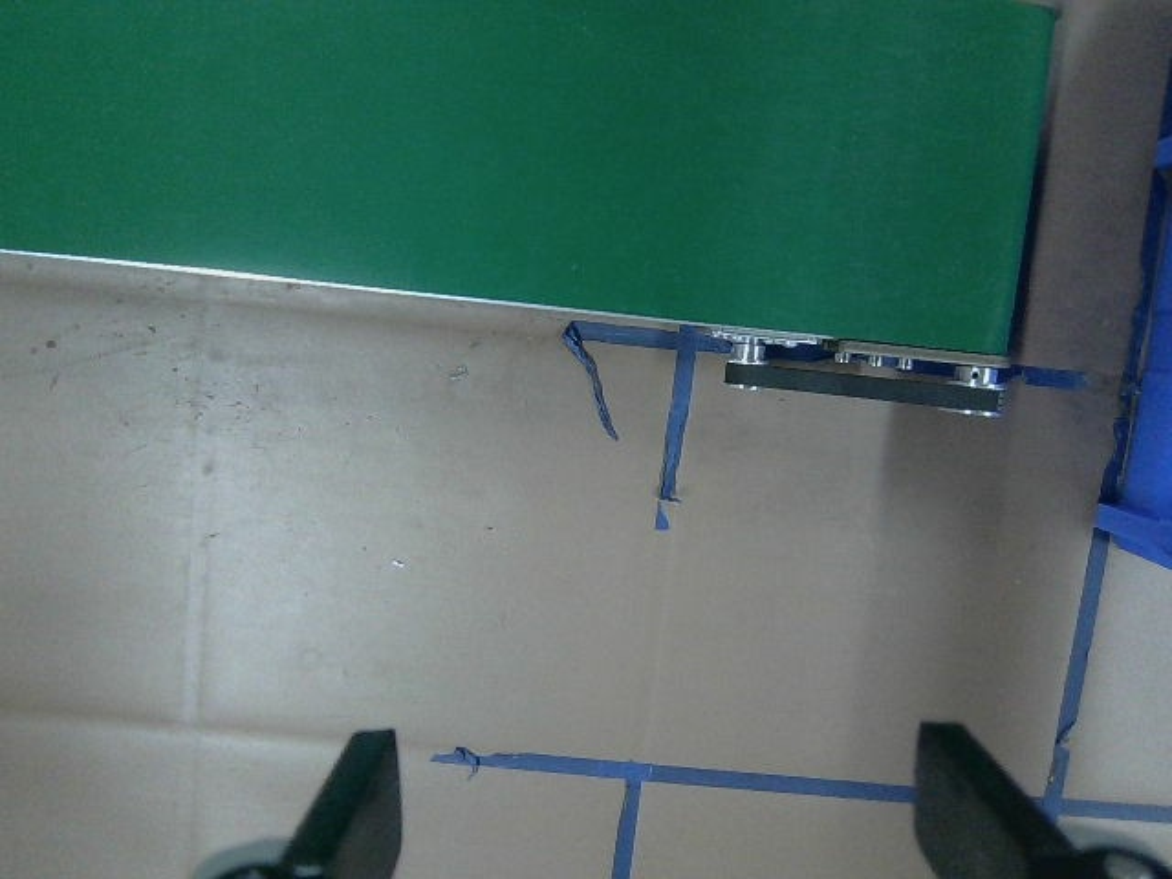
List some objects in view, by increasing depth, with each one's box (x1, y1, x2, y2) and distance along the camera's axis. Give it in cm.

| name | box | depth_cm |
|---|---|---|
| green conveyor belt | [0, 0, 1053, 353] | 37.1 |
| blue tape | [562, 322, 619, 441] | 44.6 |
| blue tape | [570, 320, 731, 353] | 44.6 |
| blue tape | [656, 326, 701, 531] | 44.7 |
| blue tape | [1007, 364, 1088, 390] | 45.2 |
| blue tape | [1042, 529, 1110, 819] | 46.4 |
| blue tape | [612, 778, 643, 879] | 47.8 |
| blue tape | [1060, 800, 1172, 824] | 48.2 |

